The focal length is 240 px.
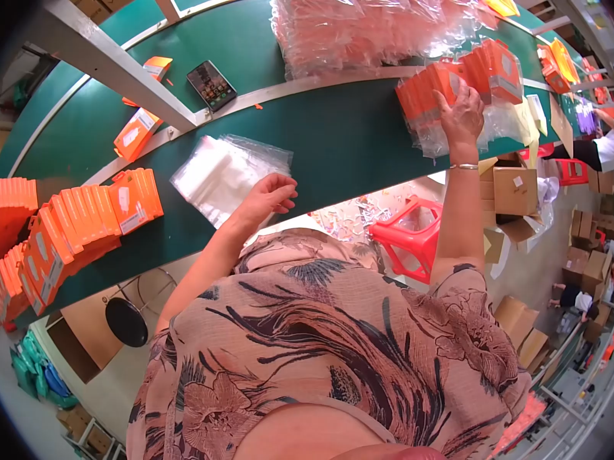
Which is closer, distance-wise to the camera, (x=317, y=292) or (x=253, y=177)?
(x=317, y=292)

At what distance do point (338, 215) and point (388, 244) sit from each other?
1.186 feet

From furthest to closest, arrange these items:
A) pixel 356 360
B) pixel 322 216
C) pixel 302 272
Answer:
1. pixel 322 216
2. pixel 302 272
3. pixel 356 360

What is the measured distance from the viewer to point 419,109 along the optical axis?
1.595ft

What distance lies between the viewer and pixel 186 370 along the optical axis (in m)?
0.171

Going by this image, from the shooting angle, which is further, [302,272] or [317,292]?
[302,272]

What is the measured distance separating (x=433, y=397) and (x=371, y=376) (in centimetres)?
5.8

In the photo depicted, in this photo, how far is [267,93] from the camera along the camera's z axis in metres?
0.515

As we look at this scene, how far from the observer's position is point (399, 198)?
5.028ft

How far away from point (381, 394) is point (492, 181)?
1704 millimetres

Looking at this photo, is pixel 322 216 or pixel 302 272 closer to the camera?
pixel 302 272

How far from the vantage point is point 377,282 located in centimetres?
22.9

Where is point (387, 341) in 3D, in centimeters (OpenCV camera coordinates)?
(7.0, 9.8, 18.1)

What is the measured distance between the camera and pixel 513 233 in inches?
69.50

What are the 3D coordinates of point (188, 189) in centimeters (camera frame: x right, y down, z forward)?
(-28.5, -9.8, 51.2)

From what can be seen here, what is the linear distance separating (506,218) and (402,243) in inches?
53.22

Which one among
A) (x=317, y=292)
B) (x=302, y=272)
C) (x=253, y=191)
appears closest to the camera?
(x=317, y=292)

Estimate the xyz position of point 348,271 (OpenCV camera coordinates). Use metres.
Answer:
(0.045, 0.044, 0.250)

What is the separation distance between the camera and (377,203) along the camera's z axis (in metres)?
1.512

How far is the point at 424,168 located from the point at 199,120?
82.1cm

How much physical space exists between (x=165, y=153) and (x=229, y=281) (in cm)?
47.4

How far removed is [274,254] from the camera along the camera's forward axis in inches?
14.66

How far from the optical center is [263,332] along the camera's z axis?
208 mm
